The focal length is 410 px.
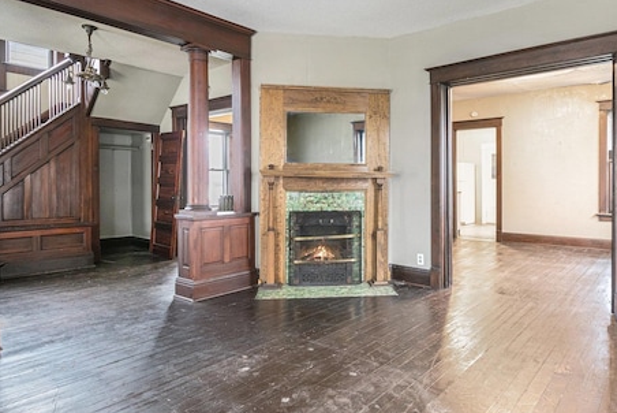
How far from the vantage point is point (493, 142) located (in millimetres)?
11013

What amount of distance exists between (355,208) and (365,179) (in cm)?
36

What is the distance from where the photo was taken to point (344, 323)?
3552 mm

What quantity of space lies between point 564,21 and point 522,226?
4875 mm

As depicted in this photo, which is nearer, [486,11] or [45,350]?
[45,350]

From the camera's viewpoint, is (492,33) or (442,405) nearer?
(442,405)

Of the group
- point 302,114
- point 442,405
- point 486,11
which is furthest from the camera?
point 302,114

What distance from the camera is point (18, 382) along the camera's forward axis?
107 inches

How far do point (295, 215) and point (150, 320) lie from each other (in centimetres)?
182

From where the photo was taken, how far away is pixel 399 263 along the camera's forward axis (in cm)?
496

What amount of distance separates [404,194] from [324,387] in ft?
9.45

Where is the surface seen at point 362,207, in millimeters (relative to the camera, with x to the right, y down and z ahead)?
(650, 0, 4833)

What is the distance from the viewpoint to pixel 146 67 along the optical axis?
631 centimetres

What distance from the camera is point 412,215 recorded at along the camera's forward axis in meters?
4.81

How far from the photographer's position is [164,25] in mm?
4044

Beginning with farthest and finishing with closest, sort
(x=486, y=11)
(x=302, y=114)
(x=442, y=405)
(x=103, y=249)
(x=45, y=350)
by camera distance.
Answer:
(x=103, y=249) → (x=302, y=114) → (x=486, y=11) → (x=45, y=350) → (x=442, y=405)

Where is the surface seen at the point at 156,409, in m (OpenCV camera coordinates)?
(-0.78, 1.05, 2.32)

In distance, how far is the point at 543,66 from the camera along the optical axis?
12.2ft

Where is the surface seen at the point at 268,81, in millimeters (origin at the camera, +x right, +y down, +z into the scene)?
(-457, -1475, 4842)

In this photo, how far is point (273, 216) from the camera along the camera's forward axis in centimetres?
477

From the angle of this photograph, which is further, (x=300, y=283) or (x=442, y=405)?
(x=300, y=283)

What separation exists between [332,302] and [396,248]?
4.08 feet

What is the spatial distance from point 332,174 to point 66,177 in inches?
161
